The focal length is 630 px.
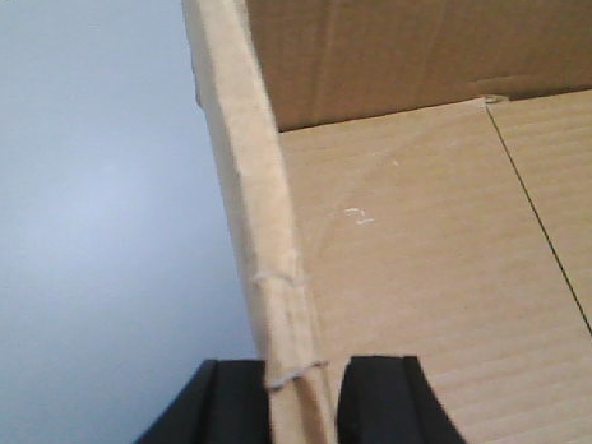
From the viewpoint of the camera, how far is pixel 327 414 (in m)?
0.084

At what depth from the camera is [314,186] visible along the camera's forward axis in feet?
1.053

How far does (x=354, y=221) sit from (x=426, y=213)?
39mm

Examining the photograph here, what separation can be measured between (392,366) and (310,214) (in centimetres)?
21.4

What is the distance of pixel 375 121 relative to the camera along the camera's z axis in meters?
0.349

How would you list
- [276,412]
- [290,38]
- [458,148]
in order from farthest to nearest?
[458,148], [290,38], [276,412]

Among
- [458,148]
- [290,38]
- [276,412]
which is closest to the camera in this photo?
[276,412]

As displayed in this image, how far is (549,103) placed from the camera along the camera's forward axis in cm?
36.3

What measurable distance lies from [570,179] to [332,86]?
0.139 metres

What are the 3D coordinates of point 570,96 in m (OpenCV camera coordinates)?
(0.159, -0.073, 0.366)

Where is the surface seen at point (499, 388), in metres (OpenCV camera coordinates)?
(0.092, 0.075, 0.284)

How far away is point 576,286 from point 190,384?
0.262m

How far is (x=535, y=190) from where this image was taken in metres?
0.334

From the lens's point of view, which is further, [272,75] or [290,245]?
[272,75]

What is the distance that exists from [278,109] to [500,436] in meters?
0.183

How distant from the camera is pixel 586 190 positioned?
336 mm

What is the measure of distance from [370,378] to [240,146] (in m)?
0.041

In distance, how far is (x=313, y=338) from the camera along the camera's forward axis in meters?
0.087

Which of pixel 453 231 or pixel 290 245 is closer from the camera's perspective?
pixel 290 245

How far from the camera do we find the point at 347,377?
9.8cm

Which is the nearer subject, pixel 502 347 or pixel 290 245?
pixel 290 245

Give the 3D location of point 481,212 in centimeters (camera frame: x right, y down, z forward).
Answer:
(9.6, -0.5, 32.6)

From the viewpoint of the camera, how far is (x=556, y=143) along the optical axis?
35.0 cm
